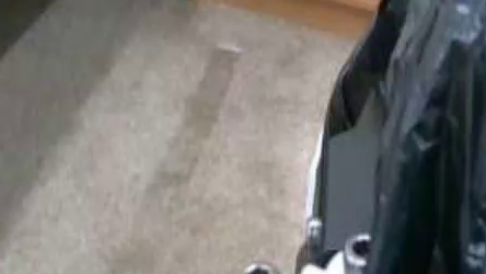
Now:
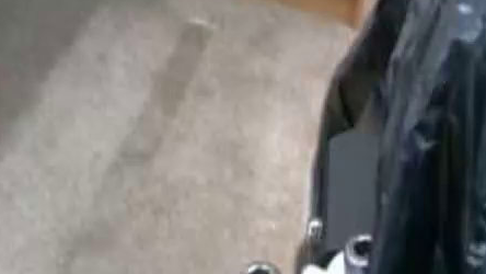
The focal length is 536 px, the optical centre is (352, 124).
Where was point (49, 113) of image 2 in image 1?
[89, 138]
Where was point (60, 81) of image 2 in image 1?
[98, 107]
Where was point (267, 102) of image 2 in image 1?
[297, 122]
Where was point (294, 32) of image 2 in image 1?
[320, 53]
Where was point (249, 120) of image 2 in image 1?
[279, 139]
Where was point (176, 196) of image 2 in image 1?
[213, 215]
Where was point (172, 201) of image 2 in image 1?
[209, 219]
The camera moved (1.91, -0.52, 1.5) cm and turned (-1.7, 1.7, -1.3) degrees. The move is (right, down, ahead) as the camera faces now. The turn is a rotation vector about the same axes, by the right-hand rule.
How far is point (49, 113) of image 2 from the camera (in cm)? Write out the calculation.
Same point in image 1: (89, 138)
Lens distortion: small
Without the rotation = (89, 138) rotated by (1.7, -1.7, 1.3) degrees = (69, 116)
Disparity in x = 69 - 49 = 20 px
Pixels from centre = 69 - 352 = -283 px
Depth = (focal length * move right - pixels from centre * move ahead) / disparity = (536 * 1.91 - (-283) * 1.5) / 20 = (1023.76 - (-424.5)) / 20 = 1448.26 / 20 = 72.4 cm
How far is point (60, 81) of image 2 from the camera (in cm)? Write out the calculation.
Same point in image 1: (98, 107)
Lens distortion: small, but non-square pixels can throw off triangulation
Depth ~ 75.5 cm
